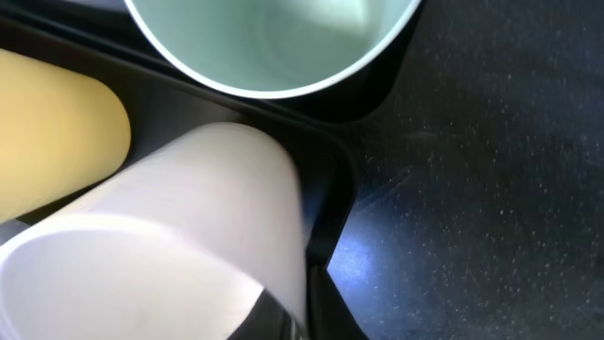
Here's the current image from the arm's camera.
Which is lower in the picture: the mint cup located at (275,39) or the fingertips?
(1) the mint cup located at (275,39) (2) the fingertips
2
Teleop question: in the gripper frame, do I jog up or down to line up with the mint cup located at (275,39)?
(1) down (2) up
2
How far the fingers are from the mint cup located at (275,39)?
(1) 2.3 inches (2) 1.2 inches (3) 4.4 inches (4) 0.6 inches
3
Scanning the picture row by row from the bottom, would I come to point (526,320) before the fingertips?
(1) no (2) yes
2
